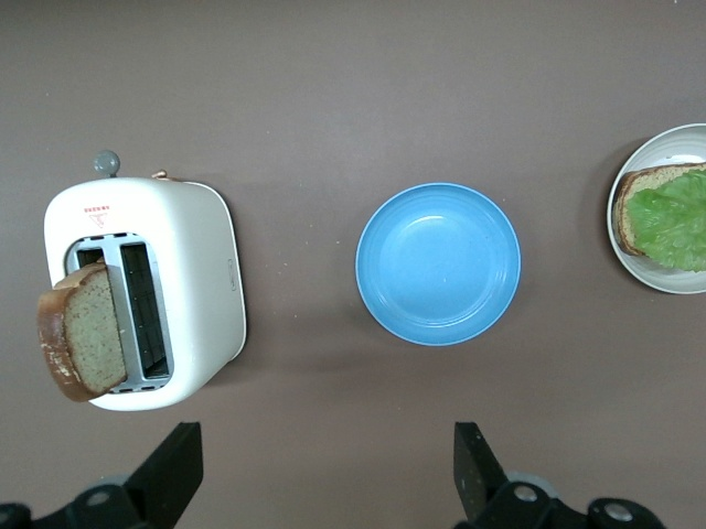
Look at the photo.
If the image is covered over from the top downward, is the toaster at (160, 230) hidden before the tan bread slice at (79, 335)?
=> yes
Swinging the camera right or left: which one points it more at the tan bread slice at (79, 335)?
=> left
